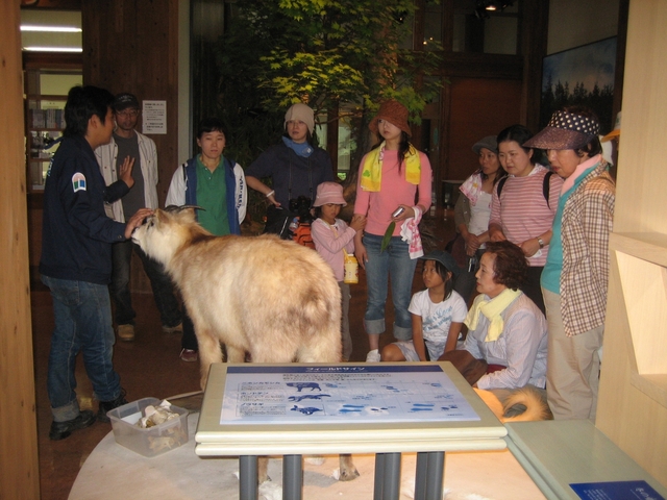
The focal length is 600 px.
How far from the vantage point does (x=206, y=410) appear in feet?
5.76

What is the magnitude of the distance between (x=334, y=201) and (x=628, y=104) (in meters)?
2.96

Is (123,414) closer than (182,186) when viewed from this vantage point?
Yes

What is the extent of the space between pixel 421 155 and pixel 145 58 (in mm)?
4017

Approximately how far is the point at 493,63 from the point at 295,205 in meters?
13.6

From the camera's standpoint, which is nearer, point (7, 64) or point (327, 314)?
point (7, 64)

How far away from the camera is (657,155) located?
1.73m

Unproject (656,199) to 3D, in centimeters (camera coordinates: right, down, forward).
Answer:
(93, -15, 174)

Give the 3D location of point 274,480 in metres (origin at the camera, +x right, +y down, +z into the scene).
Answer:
(-0.30, 1.16, 3.02)

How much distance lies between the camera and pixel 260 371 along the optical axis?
213 centimetres

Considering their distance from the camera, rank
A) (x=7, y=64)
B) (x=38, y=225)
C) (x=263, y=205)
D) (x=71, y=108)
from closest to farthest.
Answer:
(x=7, y=64) → (x=71, y=108) → (x=38, y=225) → (x=263, y=205)

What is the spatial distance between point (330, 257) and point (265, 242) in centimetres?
155

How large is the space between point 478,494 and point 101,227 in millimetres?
2534

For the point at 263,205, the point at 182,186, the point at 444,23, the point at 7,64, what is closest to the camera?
the point at 7,64

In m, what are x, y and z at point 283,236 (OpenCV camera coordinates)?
(-0.39, -0.10, 4.80)

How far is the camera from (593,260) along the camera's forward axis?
304 centimetres

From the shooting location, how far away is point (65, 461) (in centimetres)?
356

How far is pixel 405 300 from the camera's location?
485cm

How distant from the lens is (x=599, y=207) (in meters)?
2.99

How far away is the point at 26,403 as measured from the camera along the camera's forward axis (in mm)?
2438

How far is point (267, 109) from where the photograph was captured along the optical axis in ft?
30.6

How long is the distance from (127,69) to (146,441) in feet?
17.1
